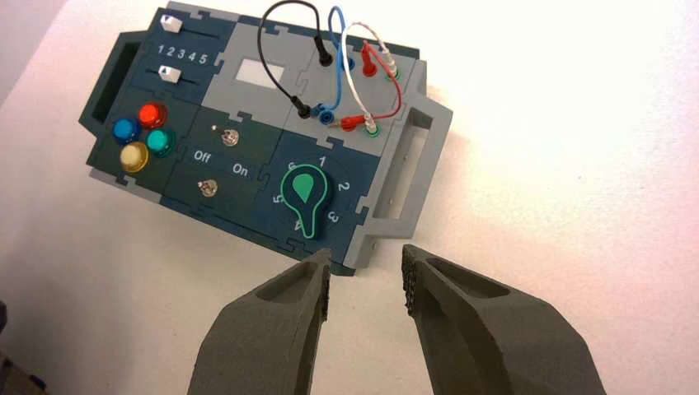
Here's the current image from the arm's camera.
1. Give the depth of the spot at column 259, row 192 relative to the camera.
12.8in.
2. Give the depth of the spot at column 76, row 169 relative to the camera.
19.3in.
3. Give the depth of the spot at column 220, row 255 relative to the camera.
16.3in.
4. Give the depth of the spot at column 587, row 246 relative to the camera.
13.3in.
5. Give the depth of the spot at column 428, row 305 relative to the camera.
4.6in.
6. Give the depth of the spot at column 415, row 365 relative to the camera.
13.7in.
